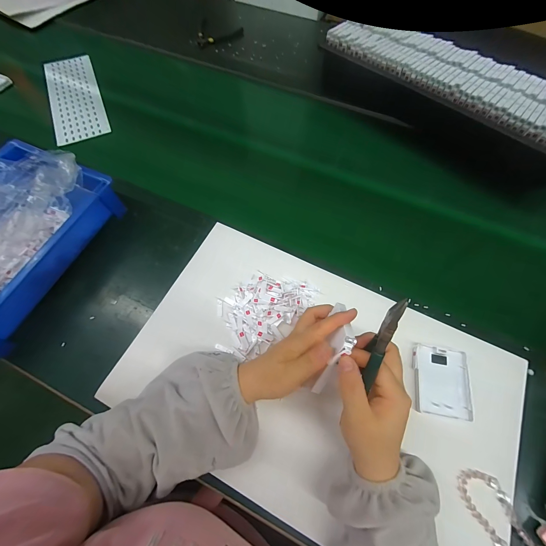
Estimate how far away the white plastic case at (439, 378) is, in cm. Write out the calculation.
Opposite edges: (442, 348), (442, 416)
Real size ≈ 9.2 cm
Size in pixels = 416 - 348 = 68 px
Focal length ≈ 260 px
Depth = focal length × real size / size in pixels = 260 × 9.2 / 68 = 35.2 cm
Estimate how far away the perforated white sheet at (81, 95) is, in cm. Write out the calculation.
Opposite edges: (65, 59), (84, 140)
Real size ≈ 19.5 cm
Size in pixels = √((84 - 65)² + (140 - 59)²) = 83 px
Depth = focal length × real size / size in pixels = 260 × 19.5 / 83 = 61.1 cm
